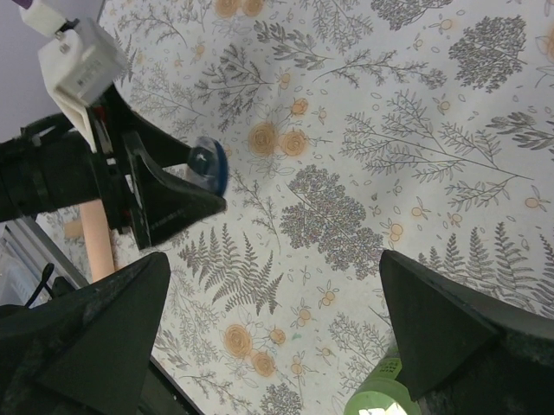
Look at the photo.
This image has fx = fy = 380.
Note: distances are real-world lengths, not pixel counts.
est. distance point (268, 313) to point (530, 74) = 33.2 cm
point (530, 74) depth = 29.8 cm
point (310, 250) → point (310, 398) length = 15.6 cm
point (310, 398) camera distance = 39.1 cm
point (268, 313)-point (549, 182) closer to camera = Point (549, 182)
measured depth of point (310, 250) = 39.4 cm
